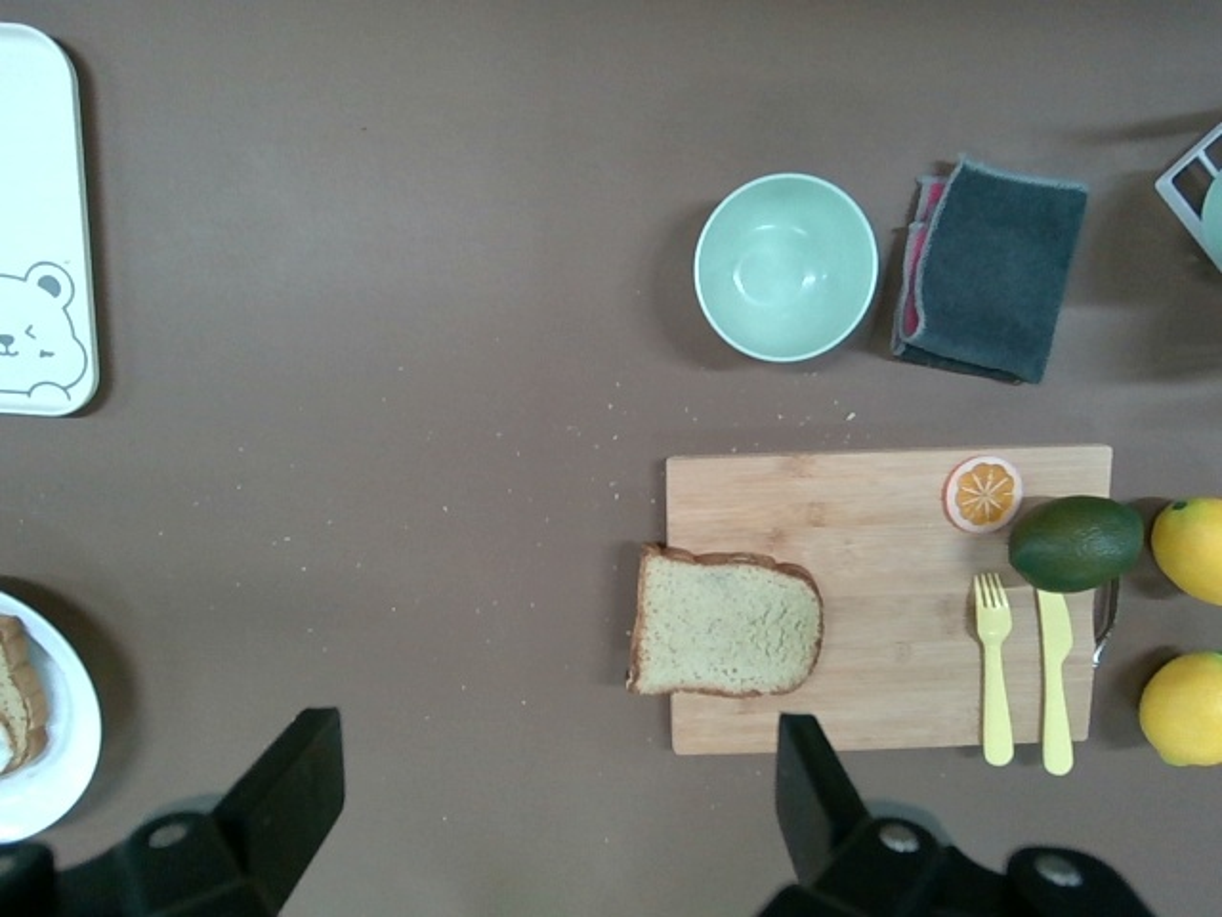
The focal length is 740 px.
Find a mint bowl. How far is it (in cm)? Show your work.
Pixel: (787, 249)
Edges: (786, 174), (786, 362)
Apparent size = 362 - 174 = 188 px
Actual size ≈ 12.1 cm
Depth = focal length * actual size / apparent size = 740 * 12.1 / 188 = 47.6 cm
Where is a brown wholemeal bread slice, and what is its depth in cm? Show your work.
Pixel: (728, 621)
Edges: (637, 618), (821, 634)
Apparent size = sqrt((821 - 637)^2 + (634 - 618)^2) = 185 px
Actual size ≈ 13.8 cm
Depth = focal length * actual size / apparent size = 740 * 13.8 / 185 = 55.2 cm
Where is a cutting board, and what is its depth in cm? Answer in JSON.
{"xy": [860, 516], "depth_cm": 55.2}
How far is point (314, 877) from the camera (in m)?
0.624
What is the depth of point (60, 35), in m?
0.515
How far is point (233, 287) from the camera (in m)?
0.542
